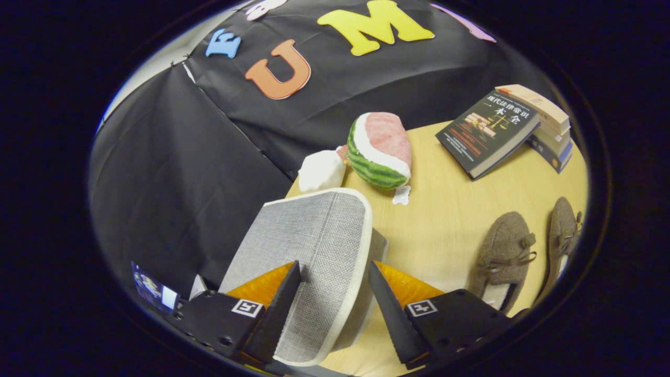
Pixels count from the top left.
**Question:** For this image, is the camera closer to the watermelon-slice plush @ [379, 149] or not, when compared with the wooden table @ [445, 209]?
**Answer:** No

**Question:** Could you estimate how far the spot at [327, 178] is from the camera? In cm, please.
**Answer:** ~43.6 centimeters

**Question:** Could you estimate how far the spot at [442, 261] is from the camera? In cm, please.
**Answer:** ~21.2 centimeters

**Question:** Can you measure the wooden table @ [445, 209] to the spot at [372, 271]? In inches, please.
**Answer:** ~9.1 inches

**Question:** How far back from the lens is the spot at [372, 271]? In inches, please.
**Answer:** ~5.1 inches

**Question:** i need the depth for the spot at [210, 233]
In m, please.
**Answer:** ~0.704 meters

